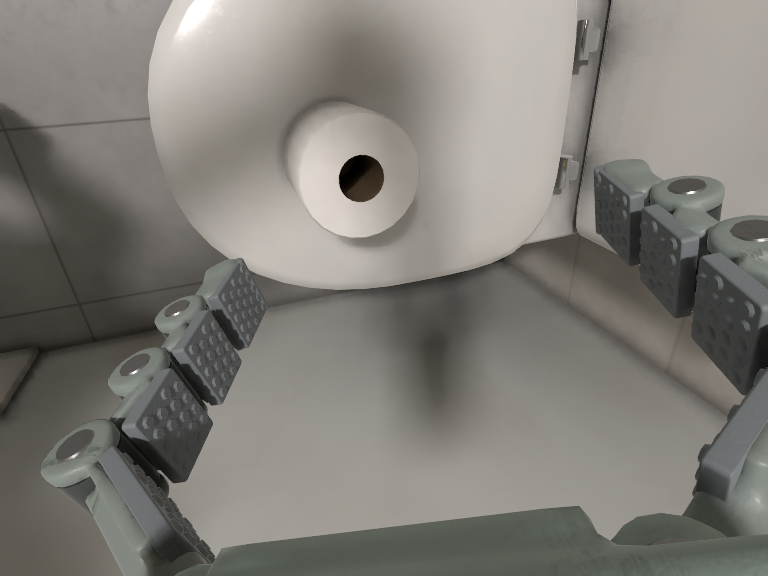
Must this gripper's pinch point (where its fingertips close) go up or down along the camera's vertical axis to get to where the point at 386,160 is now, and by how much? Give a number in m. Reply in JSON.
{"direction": "up", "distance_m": 0.092}

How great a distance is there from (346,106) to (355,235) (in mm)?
109

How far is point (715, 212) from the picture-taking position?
0.337ft

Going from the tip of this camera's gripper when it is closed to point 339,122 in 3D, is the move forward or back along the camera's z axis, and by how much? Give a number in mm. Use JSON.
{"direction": "forward", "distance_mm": 195}

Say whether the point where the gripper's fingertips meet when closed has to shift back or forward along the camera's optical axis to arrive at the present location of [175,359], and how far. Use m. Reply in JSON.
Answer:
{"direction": "back", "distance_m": 0.030}

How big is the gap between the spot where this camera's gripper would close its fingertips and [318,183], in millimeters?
231

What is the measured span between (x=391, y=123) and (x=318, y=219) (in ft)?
0.324

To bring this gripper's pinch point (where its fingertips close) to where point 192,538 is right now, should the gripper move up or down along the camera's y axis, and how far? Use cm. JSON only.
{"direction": "down", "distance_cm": 5.8}

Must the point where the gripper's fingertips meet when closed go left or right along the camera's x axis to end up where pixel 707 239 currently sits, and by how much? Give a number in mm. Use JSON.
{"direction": "right", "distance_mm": 57}

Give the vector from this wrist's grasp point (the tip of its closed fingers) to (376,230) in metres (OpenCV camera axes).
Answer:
(-0.017, -0.037, 0.246)

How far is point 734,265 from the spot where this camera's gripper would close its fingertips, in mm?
87

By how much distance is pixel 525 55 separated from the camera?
1.539 ft

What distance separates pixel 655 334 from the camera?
75.3cm

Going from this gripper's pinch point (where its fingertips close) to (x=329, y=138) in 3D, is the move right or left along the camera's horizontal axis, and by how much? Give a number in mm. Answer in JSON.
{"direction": "left", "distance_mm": 53}

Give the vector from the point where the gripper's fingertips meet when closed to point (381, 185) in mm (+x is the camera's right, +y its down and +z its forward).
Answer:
(-12, -73, 231)

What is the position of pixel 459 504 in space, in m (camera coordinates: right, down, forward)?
(0.095, 0.271, 0.551)

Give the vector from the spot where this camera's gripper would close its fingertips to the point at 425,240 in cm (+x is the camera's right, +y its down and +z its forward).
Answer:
(4.0, -4.2, 38.2)

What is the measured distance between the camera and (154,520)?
7.2cm

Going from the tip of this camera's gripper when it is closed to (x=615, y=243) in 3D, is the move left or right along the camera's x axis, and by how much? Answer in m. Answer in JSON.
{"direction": "right", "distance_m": 0.057}

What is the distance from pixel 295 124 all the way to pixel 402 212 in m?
0.130
